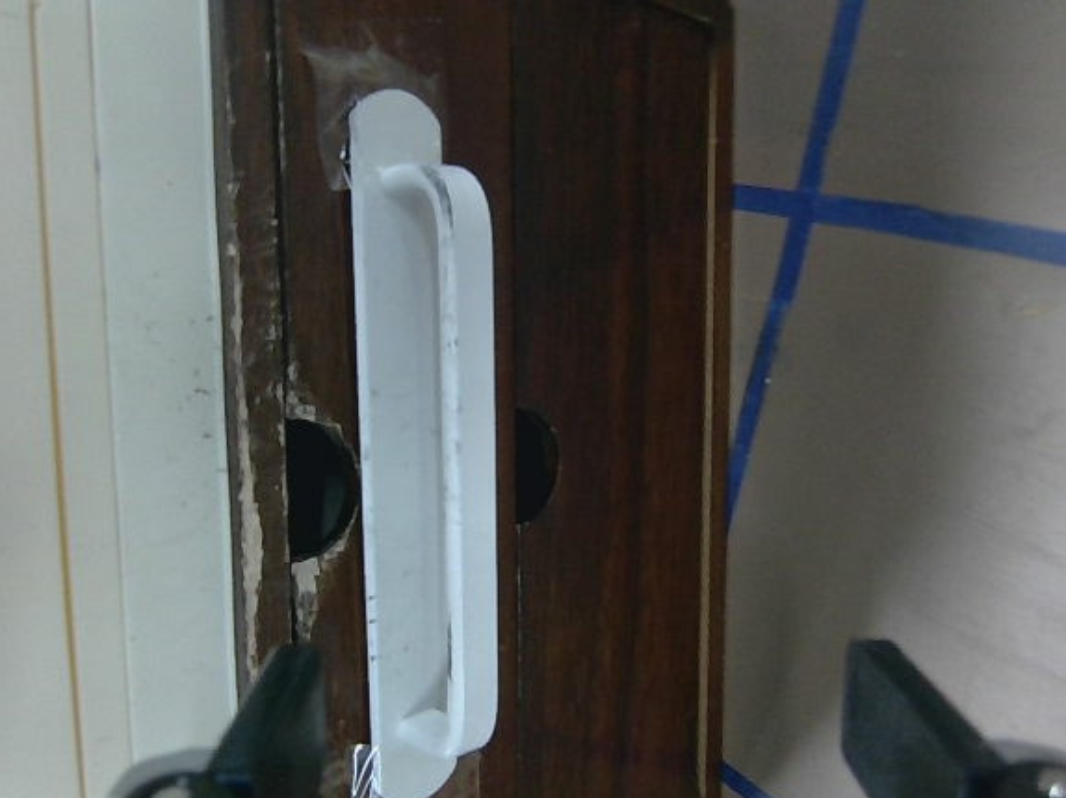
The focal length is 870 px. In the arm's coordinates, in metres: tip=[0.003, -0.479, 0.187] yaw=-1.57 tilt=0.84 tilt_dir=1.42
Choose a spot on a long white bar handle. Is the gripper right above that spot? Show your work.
Long white bar handle: pixel (420, 481)
Where the gripper would land: (1004, 517)
Gap right in the image: about -0.096 m
Gap up in the image: about 0.019 m
Image right, in the arm's axes = (cos(yaw), sin(yaw)) = (cos(-1.57), sin(-1.57)) = (0.001, -1.000)
Image up, in the arm's axes = (-sin(yaw), cos(yaw)) = (1.000, 0.001)
Move = gap right * image right + gap up * image up = -0.096 * (0.001, -1.000) + 0.019 * (1.000, 0.001) = (0.019, 0.096) m
Goal = tip + move = (0.003, -0.479) + (0.019, 0.096) = (0.022, -0.383) m
Distance to move = sqrt(0.019^2 + 0.096^2) = 0.098 m
Lined up (within 0.02 m)? 0.098 >= 0.02, so no
